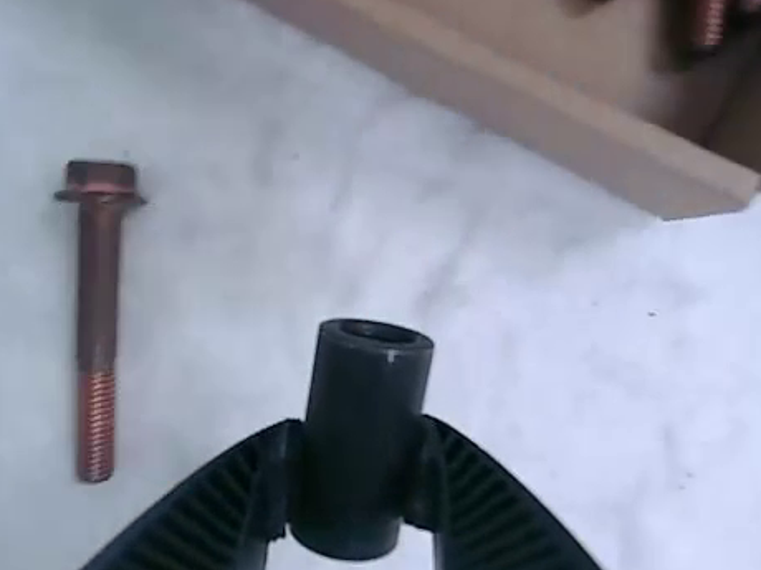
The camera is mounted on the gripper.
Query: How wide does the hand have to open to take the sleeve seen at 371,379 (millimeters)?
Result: 18 millimeters
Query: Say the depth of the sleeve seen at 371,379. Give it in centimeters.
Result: 11.5 centimeters
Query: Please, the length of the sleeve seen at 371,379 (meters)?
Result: 0.040 meters
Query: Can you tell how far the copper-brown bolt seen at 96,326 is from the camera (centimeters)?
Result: 17.2 centimeters
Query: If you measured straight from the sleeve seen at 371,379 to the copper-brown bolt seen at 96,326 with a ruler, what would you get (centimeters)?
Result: 8.5 centimeters
